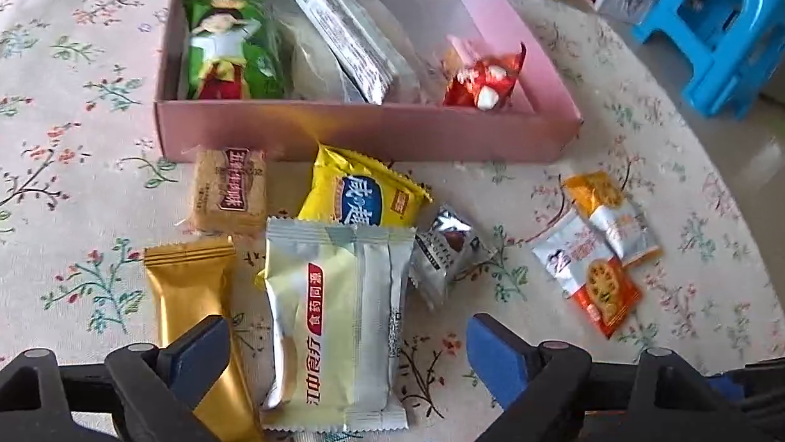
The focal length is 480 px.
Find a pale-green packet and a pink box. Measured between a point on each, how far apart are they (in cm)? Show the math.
Pale-green packet: pixel (333, 327), depth ≈ 18.1 cm
Pink box: pixel (364, 138), depth ≈ 24.7 cm
Gap in the image plane ≈ 8.4 cm
Depth gap = 24.7 − 18.1 = 6.6 cm
Straight-line distance = √(gap in the image plane² + depth gap²) = √(8.4² + 6.6²) = 10.7 cm
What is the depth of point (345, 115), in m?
0.230
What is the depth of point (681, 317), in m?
0.250
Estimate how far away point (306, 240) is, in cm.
18.5
